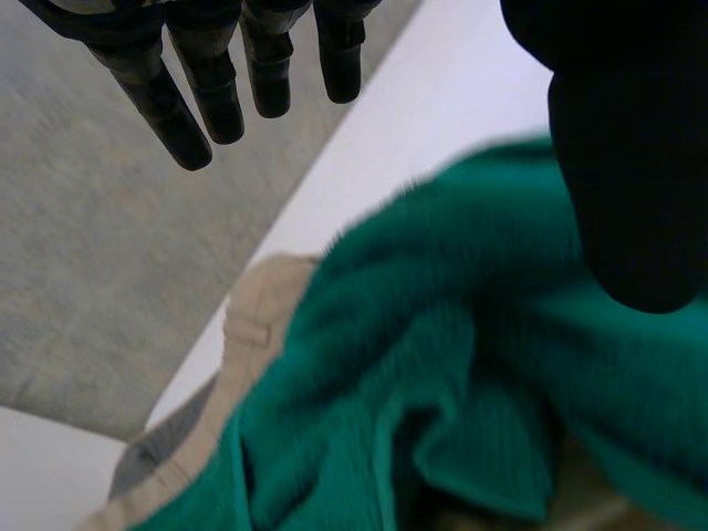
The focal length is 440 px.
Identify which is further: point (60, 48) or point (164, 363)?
point (164, 363)

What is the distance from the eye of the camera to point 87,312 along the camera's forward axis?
49.2 cm

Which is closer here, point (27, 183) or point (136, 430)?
point (27, 183)

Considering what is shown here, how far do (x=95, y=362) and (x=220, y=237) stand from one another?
0.206m

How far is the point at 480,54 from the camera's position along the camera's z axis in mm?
454

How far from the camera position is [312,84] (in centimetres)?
56.9

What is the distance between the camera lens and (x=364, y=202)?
0.462 meters

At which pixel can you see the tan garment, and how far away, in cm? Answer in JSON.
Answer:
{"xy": [256, 321], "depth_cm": 34.1}

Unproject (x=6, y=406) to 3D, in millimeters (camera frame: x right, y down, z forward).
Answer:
(-380, 150, 469)

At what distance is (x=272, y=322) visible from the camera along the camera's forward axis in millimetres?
328

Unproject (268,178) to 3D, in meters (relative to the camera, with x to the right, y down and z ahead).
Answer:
(-0.113, -0.118, 0.567)

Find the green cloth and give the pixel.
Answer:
[443,366]

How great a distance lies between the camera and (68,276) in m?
0.474

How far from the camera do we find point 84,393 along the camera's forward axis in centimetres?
50.8

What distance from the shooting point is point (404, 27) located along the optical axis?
62.3 cm

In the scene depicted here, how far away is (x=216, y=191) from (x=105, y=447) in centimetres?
33.0

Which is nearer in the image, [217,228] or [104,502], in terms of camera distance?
[104,502]

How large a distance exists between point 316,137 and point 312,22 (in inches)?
5.58

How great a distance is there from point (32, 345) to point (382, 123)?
18.42 inches
